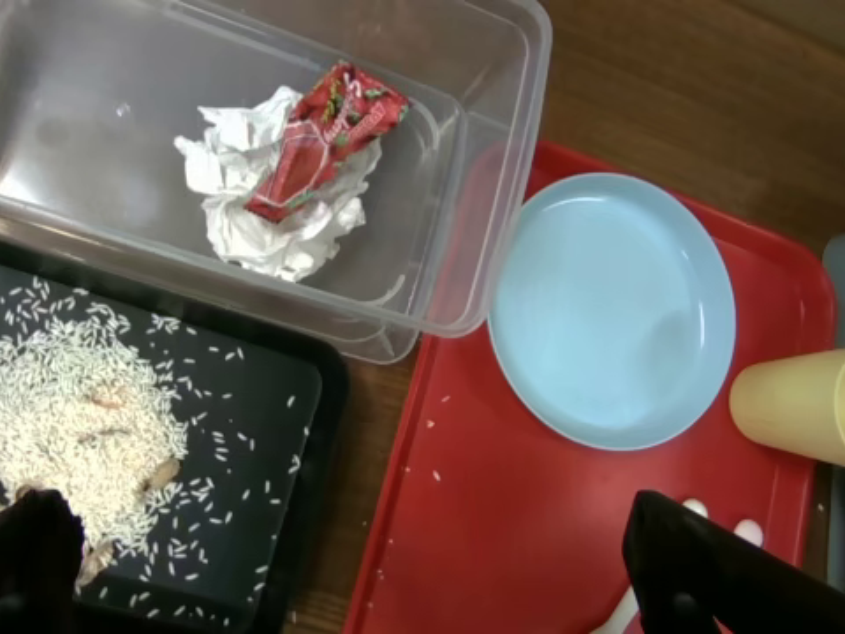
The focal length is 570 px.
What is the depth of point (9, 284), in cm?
32.4
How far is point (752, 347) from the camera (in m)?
0.415
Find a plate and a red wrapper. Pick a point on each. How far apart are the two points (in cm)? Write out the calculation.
Plate: pixel (611, 317), depth ≈ 39.4 cm
Red wrapper: pixel (349, 111), depth ≈ 35.2 cm
Offset across the image ≈ 22.1 cm
Depth offset = 39.4 - 35.2 = 4.2 cm
Straight-line distance = √(offset across the image² + depth offset²) = √(22.1² + 4.2²) = 22.5 cm
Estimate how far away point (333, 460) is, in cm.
34.9
